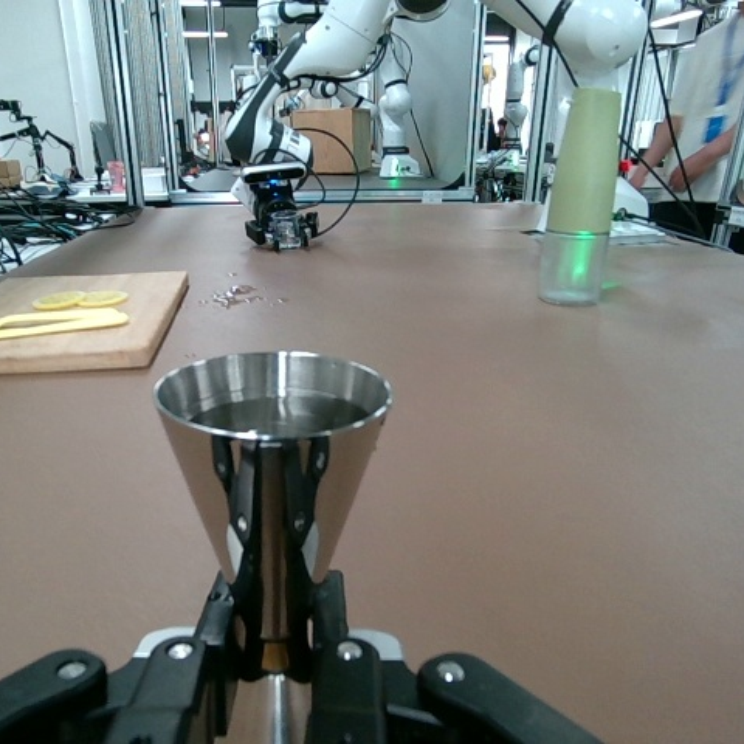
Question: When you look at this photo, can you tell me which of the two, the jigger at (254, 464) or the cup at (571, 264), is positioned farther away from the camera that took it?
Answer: the cup

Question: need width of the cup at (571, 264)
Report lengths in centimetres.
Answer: 6.9 centimetres

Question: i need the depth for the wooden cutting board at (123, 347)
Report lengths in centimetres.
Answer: 52.0 centimetres

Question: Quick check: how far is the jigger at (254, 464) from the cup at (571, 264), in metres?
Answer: 0.679 metres

